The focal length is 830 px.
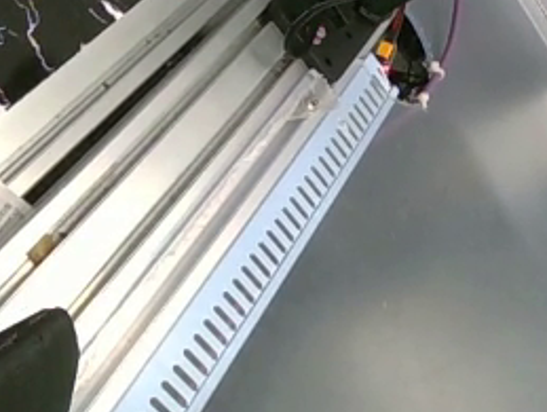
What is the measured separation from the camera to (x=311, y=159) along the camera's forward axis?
0.541 meters

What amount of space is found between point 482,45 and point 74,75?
1.461 ft

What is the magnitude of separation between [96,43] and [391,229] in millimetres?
241

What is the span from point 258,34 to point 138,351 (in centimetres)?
23.7

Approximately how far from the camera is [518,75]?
78.9 centimetres

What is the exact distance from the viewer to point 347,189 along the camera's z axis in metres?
0.558

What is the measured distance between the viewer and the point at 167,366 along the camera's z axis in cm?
41.7

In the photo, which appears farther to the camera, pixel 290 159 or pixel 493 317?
pixel 493 317

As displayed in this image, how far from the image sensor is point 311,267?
0.510 m

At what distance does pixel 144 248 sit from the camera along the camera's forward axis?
1.413 ft

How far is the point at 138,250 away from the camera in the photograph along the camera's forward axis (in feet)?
1.402

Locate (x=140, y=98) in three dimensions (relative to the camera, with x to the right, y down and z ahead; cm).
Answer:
(-7.4, -6.1, 47.4)

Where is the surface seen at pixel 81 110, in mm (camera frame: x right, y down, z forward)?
(-98, -49, 434)

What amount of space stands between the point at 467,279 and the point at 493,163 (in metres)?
0.129

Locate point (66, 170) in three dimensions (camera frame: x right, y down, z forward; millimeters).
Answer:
(-105, -18, 430)

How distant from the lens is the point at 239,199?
0.487 meters

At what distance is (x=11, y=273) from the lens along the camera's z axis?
0.379 m

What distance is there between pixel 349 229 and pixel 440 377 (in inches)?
4.85

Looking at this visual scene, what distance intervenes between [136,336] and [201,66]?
6.95 inches
